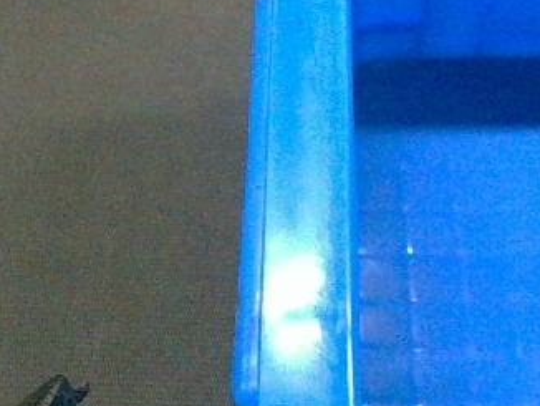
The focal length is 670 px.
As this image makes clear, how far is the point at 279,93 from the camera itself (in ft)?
0.418

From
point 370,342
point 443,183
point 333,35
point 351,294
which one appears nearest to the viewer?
point 351,294

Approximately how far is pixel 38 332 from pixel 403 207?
0.170 m

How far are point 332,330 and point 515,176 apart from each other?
232 mm

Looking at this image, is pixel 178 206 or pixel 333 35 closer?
pixel 333 35

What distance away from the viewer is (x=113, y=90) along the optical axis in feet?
1.212

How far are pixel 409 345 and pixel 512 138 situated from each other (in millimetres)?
118

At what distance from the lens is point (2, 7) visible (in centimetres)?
41.4

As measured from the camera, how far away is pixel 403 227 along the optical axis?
0.975ft

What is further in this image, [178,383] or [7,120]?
[7,120]

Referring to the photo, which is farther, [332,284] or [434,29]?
[434,29]

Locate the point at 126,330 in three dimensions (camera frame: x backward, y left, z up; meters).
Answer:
(-0.291, 0.062, -0.055)

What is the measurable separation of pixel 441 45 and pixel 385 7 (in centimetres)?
3.9

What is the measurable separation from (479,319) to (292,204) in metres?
0.183

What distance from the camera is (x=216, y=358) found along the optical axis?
28.1cm

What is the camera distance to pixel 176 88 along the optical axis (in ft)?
1.204

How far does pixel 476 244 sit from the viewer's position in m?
0.290

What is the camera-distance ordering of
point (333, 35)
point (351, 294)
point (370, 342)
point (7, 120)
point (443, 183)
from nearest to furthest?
point (351, 294), point (333, 35), point (370, 342), point (443, 183), point (7, 120)

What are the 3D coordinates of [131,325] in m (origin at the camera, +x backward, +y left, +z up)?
(-0.292, 0.060, -0.054)

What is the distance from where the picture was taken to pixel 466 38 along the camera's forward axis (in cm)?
33.1

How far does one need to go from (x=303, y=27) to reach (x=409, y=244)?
173 millimetres

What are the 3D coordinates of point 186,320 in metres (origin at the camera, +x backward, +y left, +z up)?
(-0.291, 0.036, -0.051)

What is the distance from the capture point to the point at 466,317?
0.894 ft
